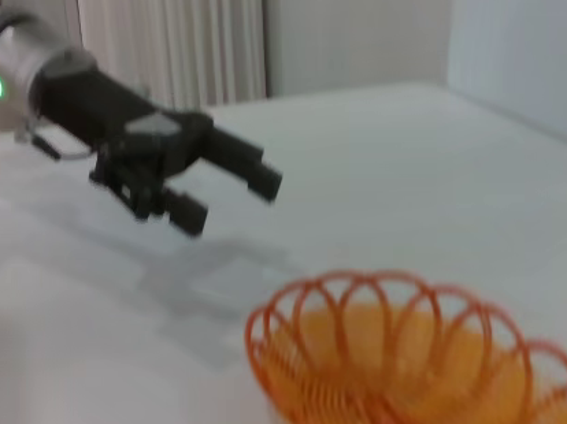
Q1. What's the distance to the basket @ (433, 393) from the camera position?
a: 0.683 m b: 0.393 m
A1. b

Q2. Which sits in front relative to the camera, point (438, 171) or point (55, 379)?
a: point (55, 379) b: point (438, 171)
A2. a

Q3. Distance of point (493, 149) from the lens?
a: 1.358 m b: 0.732 m c: 0.213 m d: 0.395 m
A3. b

Q4. Can you tell how far point (314, 352) is from the camera?
a: 1.764 m b: 0.414 m c: 0.855 m d: 3.642 m
A4. b

